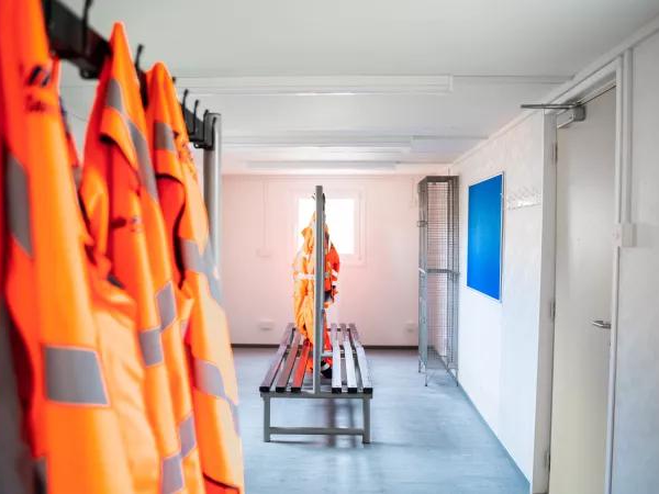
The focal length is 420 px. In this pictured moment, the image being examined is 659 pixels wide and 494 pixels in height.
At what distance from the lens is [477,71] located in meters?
1.93

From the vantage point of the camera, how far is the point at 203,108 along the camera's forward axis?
2.62m

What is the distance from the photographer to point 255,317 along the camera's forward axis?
19.0 ft

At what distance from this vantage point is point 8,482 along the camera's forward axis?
19.1 inches

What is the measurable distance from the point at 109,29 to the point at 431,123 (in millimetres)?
2020

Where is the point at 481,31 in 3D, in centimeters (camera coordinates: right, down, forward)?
(56, -79, 153)

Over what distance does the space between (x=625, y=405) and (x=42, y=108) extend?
6.67ft

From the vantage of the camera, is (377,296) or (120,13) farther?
(377,296)

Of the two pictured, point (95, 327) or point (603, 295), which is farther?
point (603, 295)

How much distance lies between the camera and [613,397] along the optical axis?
1707 millimetres

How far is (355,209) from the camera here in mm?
5762

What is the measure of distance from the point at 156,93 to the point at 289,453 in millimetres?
2827

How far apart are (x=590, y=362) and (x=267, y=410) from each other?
2160 millimetres

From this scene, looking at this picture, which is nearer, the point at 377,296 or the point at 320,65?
the point at 320,65

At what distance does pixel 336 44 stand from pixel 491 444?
9.79 ft

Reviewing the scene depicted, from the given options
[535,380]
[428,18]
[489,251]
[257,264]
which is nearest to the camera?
[428,18]

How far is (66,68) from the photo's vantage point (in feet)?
5.85

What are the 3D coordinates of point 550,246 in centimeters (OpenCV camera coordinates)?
(128, 0, 243)

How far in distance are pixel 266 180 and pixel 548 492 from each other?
458 centimetres

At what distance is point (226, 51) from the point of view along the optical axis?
173cm

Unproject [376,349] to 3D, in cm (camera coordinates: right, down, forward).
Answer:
(64, 142, 576)

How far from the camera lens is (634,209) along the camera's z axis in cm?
161

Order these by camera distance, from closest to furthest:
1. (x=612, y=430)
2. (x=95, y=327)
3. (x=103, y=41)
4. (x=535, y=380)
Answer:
1. (x=95, y=327)
2. (x=103, y=41)
3. (x=612, y=430)
4. (x=535, y=380)
